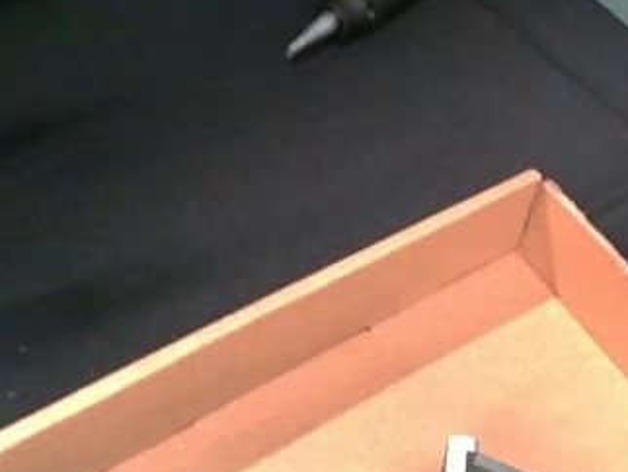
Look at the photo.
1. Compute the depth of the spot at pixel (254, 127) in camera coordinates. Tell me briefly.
I'd say 12.4 in.
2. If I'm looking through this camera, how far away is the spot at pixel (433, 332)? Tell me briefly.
It's 10.2 in away.
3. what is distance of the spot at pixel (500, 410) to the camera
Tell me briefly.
Close to 9.5 in.
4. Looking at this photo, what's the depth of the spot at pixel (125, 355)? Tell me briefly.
Depth: 10.0 in.
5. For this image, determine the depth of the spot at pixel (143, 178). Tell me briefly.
It's 11.7 in away.
